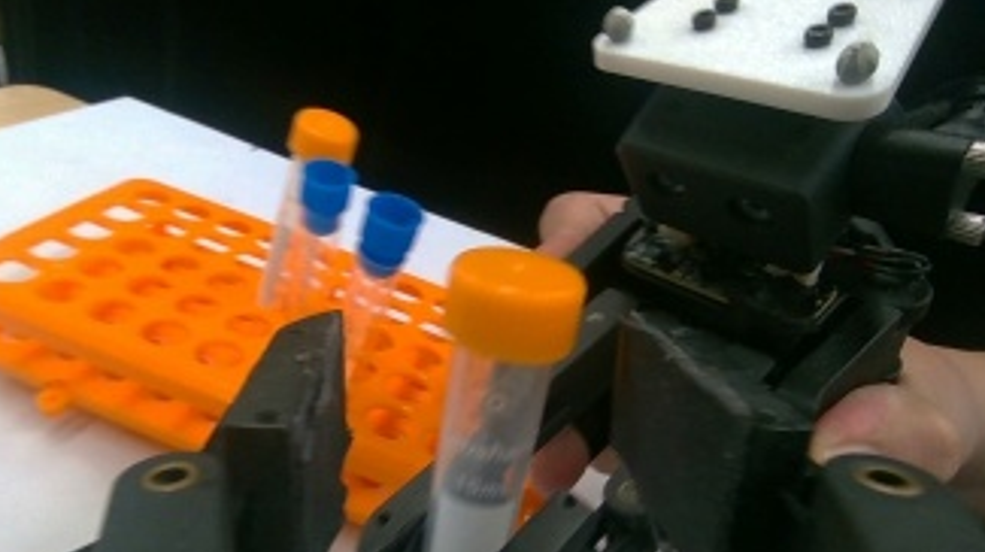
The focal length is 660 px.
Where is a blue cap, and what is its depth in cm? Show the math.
Location: (328, 177)
Edges: (321, 235), (330, 163)
Size in the image = sqrt((330 - 321)^2 + (235 - 163)^2) = 73 px
Real size: about 2.2 cm
Depth = focal length * real size / size in the image = 660 * 2.2 / 73 = 19.9 cm
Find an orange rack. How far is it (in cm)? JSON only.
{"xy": [119, 316], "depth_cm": 25.0}
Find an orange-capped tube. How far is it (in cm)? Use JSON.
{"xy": [516, 289], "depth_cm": 9.5}
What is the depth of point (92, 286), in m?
0.254
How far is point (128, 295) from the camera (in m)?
0.254
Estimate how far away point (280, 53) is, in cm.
116.6
